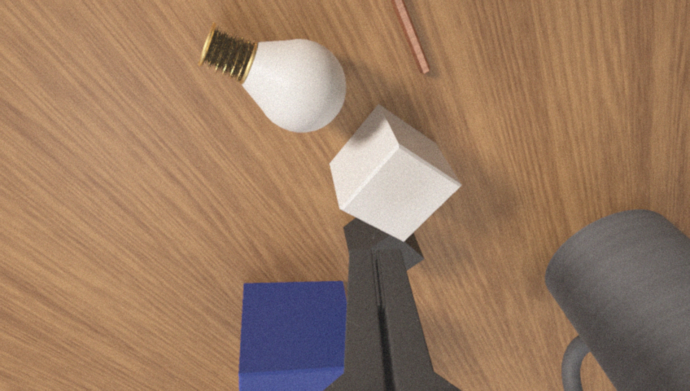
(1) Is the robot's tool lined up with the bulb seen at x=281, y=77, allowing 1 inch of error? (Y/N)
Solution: N
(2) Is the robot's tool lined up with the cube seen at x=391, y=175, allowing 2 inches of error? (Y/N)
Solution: Y
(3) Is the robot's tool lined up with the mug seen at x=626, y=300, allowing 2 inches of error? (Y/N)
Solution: N
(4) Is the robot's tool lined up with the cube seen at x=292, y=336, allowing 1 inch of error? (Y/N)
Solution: N
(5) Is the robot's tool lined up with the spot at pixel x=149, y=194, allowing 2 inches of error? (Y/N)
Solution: N
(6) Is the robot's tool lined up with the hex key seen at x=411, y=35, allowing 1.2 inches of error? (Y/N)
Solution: N
